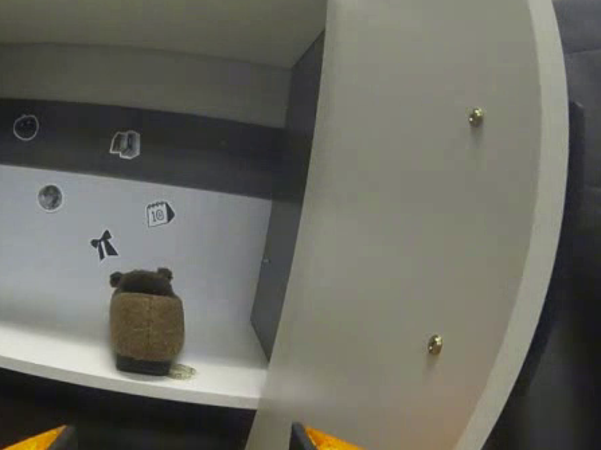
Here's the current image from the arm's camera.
How much distance separates the camera from the spot at pixel (432, 167)? Tell me briefly. I'd estimate 18.3 centimetres.
Let me know the depth of the spot at pixel (417, 187). Tell me briefly. About 19.3 centimetres.
Tell me the distance from the viewpoint to the spot at pixel (476, 430). Tell me briefly. Estimated at 12.4 centimetres.
